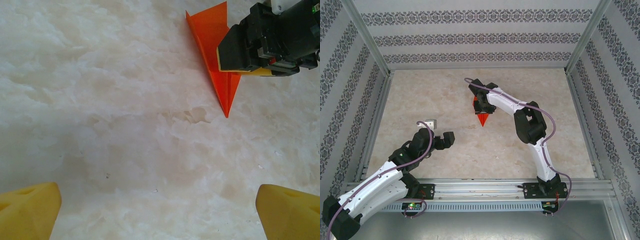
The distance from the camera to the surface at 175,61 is 0.322 metres.
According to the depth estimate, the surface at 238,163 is 0.289 metres from the camera.
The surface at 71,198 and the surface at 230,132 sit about 0.237 metres from each other.
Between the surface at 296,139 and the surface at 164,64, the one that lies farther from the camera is the surface at 296,139.
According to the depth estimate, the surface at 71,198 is 0.195 metres from the camera.
